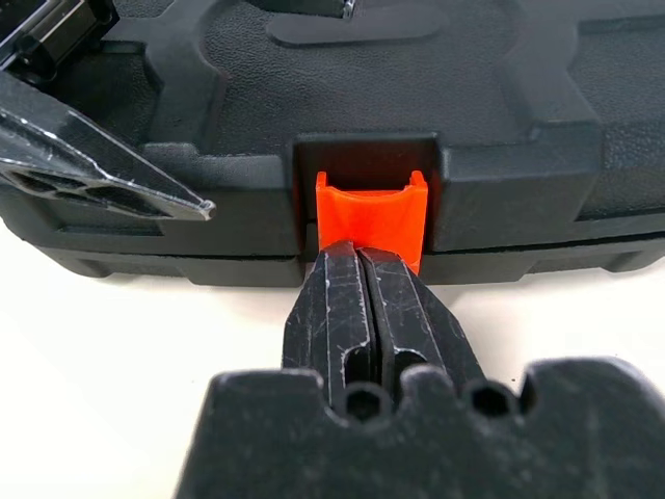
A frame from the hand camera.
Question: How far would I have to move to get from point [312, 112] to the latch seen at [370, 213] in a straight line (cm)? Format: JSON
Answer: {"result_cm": 3.3}

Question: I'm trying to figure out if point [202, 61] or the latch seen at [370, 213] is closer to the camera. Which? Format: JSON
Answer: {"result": "latch seen at [370, 213]"}

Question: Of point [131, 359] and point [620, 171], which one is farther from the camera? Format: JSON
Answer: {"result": "point [131, 359]"}

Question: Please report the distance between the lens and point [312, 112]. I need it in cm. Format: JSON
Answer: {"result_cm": 10.6}

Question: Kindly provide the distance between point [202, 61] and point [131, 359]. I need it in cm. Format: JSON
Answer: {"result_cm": 9.5}

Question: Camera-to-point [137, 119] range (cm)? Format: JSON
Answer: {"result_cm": 10.7}

